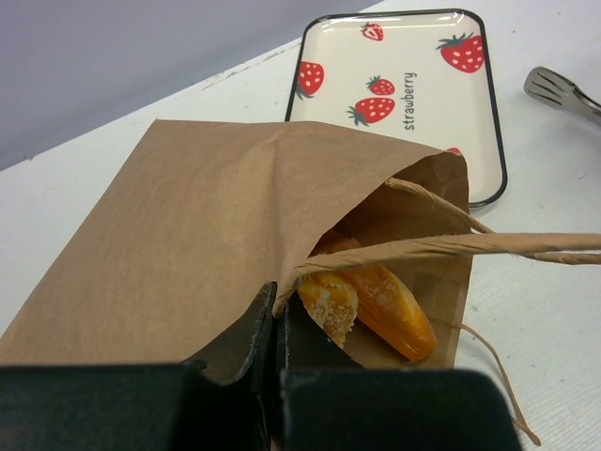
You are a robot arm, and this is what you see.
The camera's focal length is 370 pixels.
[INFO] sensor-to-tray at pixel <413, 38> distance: 55 cm
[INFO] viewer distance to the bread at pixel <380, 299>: 30 cm
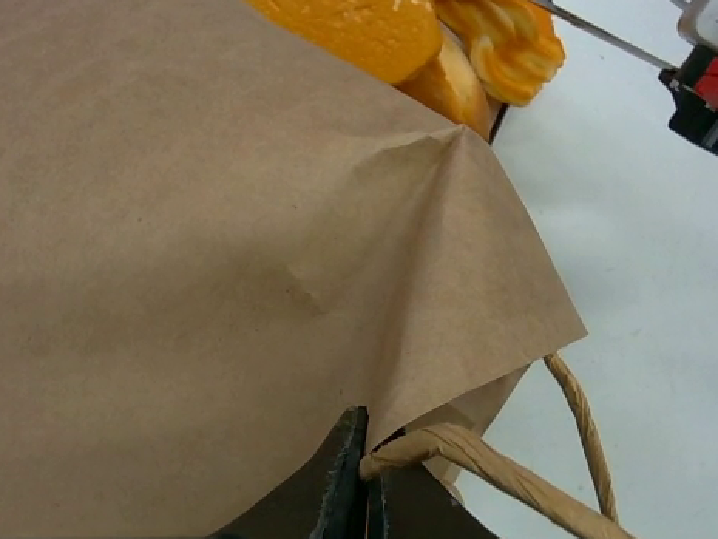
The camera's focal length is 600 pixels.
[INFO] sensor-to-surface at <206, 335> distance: 21 cm
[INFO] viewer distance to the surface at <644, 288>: 52 cm
